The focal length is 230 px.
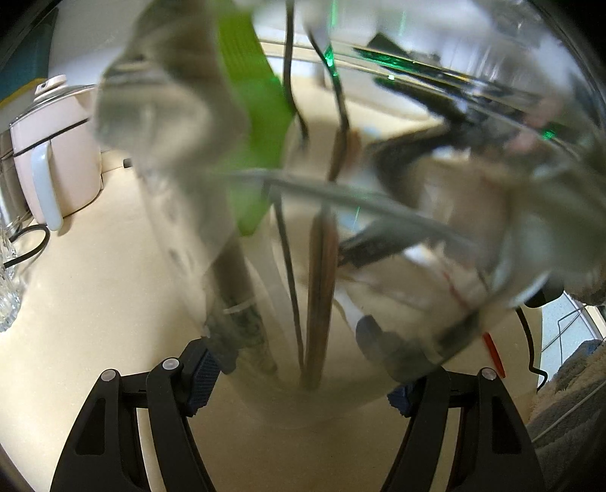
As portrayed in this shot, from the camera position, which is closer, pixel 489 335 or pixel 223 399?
pixel 223 399

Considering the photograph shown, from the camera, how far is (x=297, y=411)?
12.2 cm

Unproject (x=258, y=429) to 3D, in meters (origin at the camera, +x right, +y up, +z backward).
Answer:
(-0.023, -0.103, -0.109)

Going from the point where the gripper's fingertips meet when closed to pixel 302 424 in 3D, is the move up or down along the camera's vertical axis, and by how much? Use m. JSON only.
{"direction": "down", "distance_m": 0.067}

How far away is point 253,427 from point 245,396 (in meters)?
0.021

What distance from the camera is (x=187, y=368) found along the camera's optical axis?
2.82 inches

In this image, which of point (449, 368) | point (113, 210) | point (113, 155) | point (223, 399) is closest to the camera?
point (223, 399)

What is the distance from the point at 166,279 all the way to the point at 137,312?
0.042 metres

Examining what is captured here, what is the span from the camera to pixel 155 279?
0.589ft

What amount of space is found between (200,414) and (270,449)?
47mm

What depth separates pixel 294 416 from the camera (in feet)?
0.389

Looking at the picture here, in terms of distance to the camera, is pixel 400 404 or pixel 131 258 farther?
pixel 131 258

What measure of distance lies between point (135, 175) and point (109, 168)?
96mm

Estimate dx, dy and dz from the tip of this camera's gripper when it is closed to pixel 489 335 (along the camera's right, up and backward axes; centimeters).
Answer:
(20.3, -4.9, -4.2)

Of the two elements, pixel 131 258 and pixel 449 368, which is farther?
pixel 131 258

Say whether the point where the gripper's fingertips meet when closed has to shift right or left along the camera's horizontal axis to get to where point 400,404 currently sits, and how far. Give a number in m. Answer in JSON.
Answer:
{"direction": "right", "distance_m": 0.037}

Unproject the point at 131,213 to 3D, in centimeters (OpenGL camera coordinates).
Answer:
(-21.7, 5.6, -24.7)

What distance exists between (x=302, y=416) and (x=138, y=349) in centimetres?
12.2

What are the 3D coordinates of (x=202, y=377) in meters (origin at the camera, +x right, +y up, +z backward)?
(-0.035, -0.045, -0.073)

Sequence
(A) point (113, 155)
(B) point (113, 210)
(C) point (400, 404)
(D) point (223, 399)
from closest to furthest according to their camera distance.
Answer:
(C) point (400, 404)
(D) point (223, 399)
(B) point (113, 210)
(A) point (113, 155)

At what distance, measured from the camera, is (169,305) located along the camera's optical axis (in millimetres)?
164

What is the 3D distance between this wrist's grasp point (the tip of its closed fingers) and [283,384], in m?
0.048

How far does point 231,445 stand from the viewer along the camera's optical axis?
3.87 inches

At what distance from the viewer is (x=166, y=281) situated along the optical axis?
7.13 inches

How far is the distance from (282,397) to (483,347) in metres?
0.197

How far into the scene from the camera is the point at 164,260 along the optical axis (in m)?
0.198

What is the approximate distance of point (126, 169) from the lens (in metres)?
0.347
